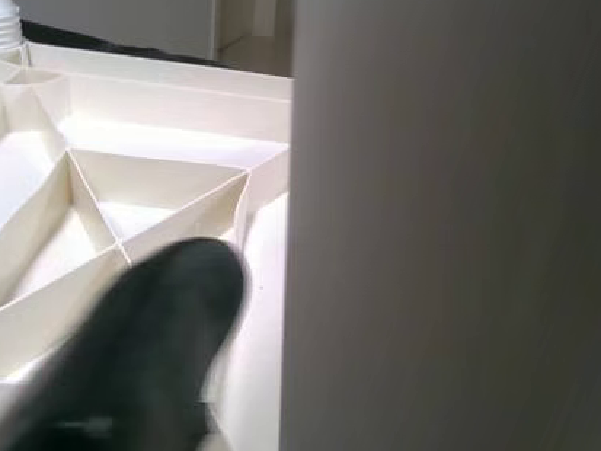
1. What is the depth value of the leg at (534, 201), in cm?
5.1 cm
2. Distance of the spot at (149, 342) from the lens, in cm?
7.1 cm
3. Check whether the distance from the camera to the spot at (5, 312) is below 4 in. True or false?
False
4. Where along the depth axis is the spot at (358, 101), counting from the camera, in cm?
5.0 cm
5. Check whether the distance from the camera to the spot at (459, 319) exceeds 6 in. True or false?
False
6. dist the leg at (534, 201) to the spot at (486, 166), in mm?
6 mm
